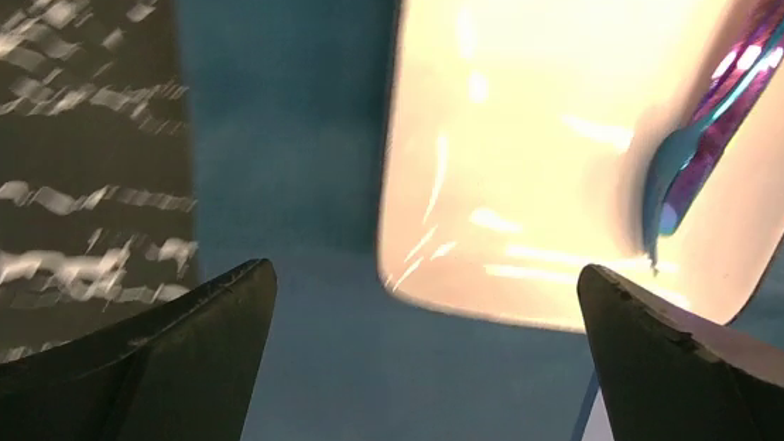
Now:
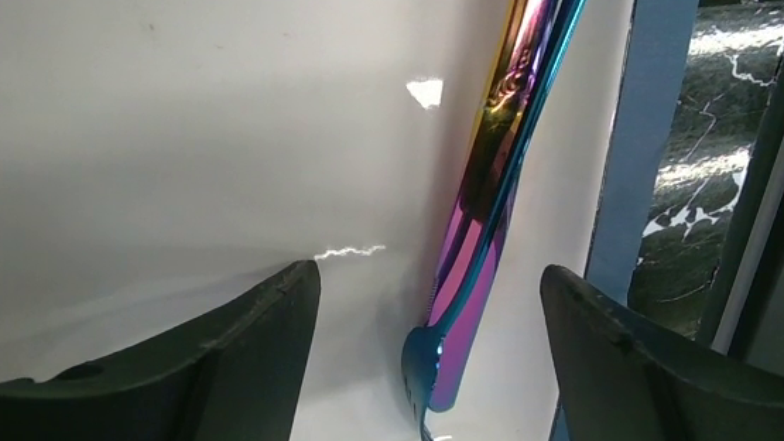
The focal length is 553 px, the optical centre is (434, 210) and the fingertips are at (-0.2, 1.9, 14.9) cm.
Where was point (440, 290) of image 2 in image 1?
[711, 95]
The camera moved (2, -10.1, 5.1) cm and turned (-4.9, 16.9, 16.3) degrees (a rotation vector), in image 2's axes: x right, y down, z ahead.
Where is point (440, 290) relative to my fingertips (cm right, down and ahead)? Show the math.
In image 1: (711, 95)
Lens distortion: small
Without the rotation = (711, 95) rotated by (4.9, -16.9, -16.3) degrees = (489, 10)
Shift in y = 10 - 290 = -280 px
Pixels from centre = 10 - 210 = -200 px
Depth = (focal length * move down - pixels from centre * move ahead) / shift = (553 * (-10.1) - (-200) * 5.1) / (-280) = (-5585.3 - (-1020)) / (-280) = -4565.3 / (-280) = 16.3 cm
Right of the camera = (x - centre x) * depth / focal length = (440 - 434) * 16.3 / 553 = 0.2 cm
Down from the camera = (y - centre y) * depth / focal length = (290 - 210) * 16.3 / 553 = 2.4 cm
Offset = (right, down, depth) - fingertips = (0.2, 2.4, 16.3) - (-0.2, 1.9, 14.9) = (0.4, 0.5, 1.4) cm
Would closing now pinch that exact spot? maybe
